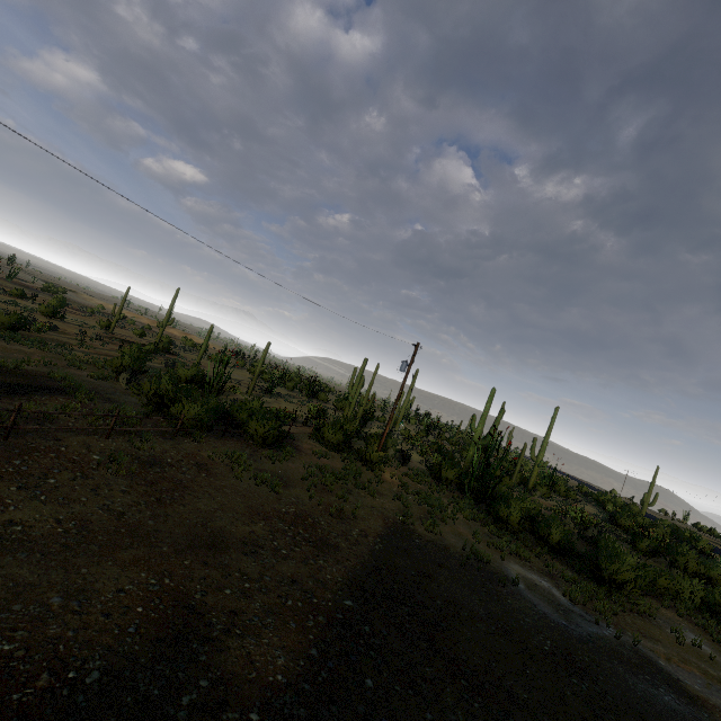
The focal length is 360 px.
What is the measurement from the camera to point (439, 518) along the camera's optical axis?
55.7ft

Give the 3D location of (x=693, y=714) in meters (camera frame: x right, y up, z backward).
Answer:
(7.86, -8.37, -8.52)

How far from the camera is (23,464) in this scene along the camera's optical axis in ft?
26.5

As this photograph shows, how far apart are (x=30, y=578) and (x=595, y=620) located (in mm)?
14826

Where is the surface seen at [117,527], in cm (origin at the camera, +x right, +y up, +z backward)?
(-484, -334, -719)

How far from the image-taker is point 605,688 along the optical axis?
8.16 metres

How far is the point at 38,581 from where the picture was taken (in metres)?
5.21

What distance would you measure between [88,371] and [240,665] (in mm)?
22486

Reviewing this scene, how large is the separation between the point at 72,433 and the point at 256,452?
6728mm

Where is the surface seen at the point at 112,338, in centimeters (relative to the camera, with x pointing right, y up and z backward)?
(-3068, 271, -4453)

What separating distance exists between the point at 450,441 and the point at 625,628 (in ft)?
171

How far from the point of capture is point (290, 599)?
22.7ft

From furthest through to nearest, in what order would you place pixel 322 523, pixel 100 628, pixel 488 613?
pixel 322 523 > pixel 488 613 > pixel 100 628

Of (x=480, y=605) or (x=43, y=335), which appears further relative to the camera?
(x=43, y=335)

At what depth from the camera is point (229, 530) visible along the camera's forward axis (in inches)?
345

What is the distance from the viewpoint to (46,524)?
21.3 ft

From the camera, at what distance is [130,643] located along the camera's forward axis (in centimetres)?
470

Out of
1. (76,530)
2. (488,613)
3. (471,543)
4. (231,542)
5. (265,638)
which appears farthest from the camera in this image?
(471,543)

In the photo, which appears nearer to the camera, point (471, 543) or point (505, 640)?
point (505, 640)

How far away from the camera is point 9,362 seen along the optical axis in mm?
17578

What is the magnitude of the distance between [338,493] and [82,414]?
29.0 ft

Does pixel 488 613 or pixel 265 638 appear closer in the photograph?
pixel 265 638

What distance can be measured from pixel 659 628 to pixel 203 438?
1899cm
